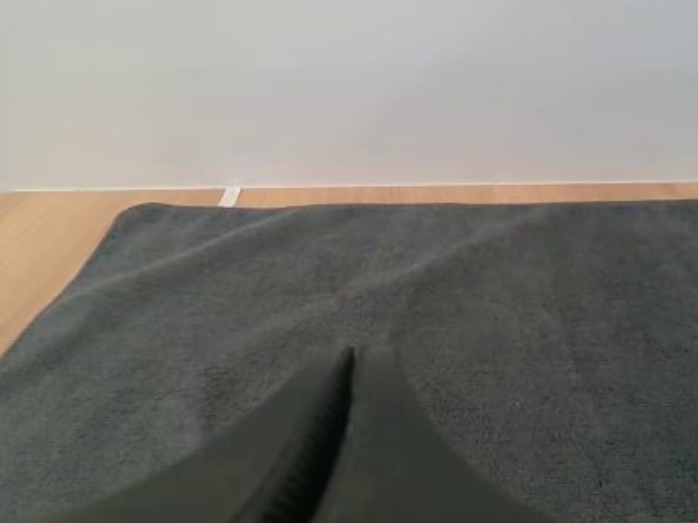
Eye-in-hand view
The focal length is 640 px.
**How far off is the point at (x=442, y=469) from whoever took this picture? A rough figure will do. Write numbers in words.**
Seven centimetres.

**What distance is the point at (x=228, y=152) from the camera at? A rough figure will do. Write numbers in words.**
Forty-nine centimetres.

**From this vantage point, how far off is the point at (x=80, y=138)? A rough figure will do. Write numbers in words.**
Fifty centimetres.

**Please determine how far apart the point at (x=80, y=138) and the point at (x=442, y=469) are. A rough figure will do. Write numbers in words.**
Forty-nine centimetres.

